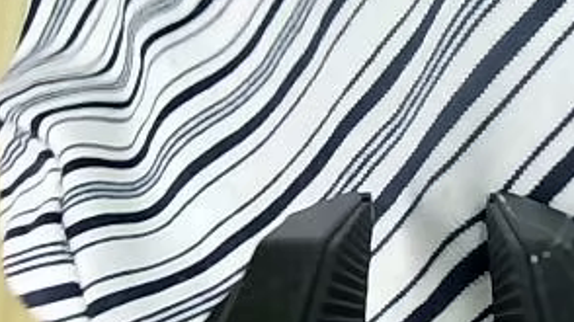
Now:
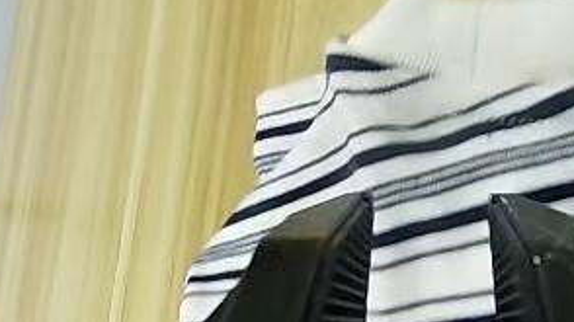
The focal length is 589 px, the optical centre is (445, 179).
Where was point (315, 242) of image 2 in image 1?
on the gripper
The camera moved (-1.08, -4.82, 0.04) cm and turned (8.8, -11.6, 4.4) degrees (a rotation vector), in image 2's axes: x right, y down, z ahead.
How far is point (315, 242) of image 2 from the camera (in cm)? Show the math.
Same point in image 1: it moves with the camera, so can't triangulate
Estimated depth ≈ 7.5 cm
